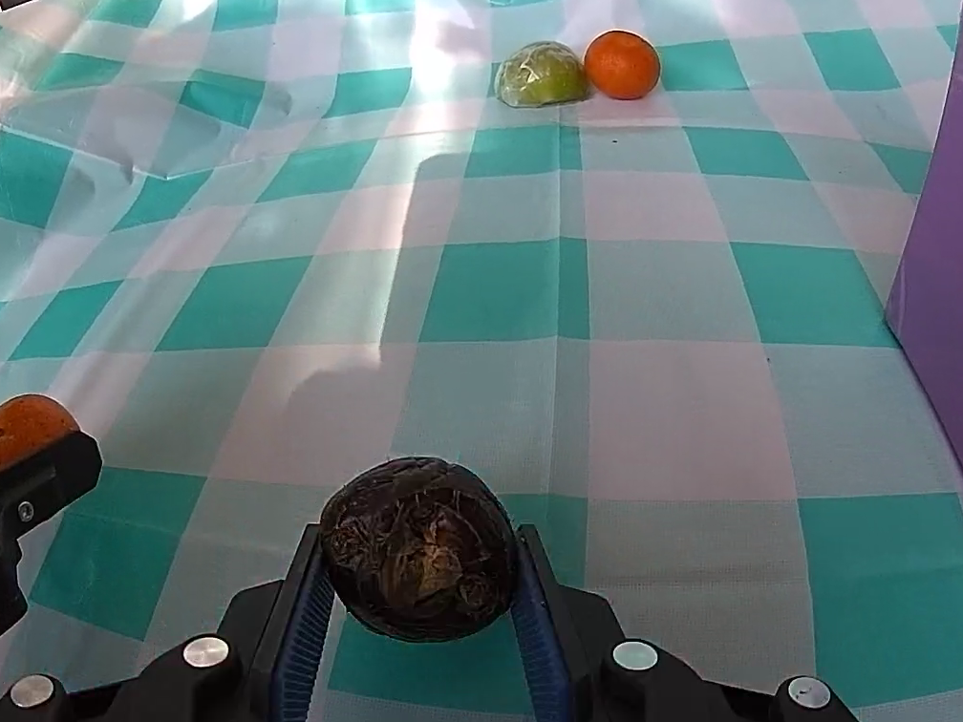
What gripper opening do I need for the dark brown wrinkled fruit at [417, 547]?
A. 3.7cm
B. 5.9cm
A
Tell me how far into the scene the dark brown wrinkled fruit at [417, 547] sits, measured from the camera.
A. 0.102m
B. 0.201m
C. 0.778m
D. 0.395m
A
